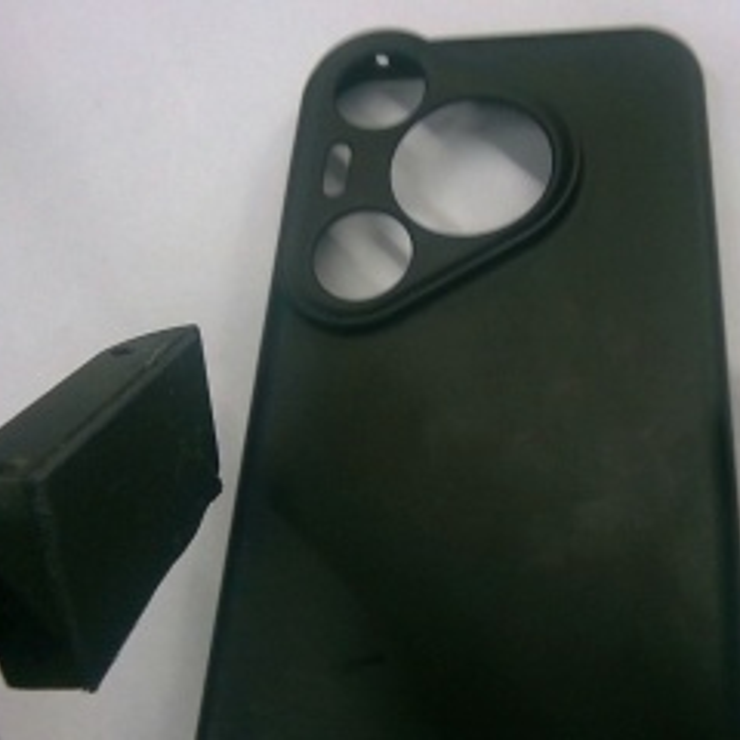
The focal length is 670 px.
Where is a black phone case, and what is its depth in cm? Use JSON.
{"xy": [485, 575], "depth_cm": 9.4}
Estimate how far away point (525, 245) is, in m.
0.11
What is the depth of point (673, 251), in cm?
11.0
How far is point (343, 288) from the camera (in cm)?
12.3
